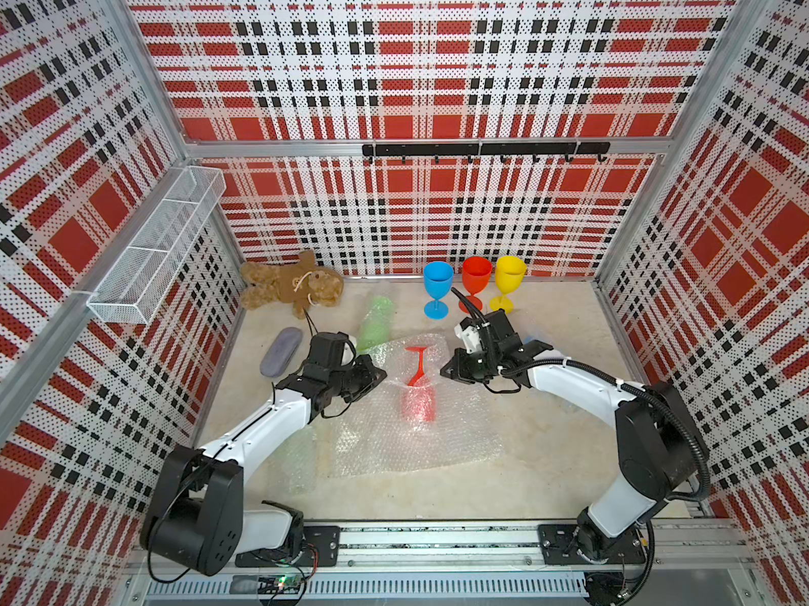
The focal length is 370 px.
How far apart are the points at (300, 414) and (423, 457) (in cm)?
37.4
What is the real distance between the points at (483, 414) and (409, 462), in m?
0.207
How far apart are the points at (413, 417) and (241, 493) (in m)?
0.429
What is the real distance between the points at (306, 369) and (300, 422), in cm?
11.6
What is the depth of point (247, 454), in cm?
47.0
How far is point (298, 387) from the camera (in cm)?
62.5
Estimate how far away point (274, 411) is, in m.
0.553
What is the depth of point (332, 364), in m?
0.701
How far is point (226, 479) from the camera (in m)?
0.418
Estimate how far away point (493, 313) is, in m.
0.739
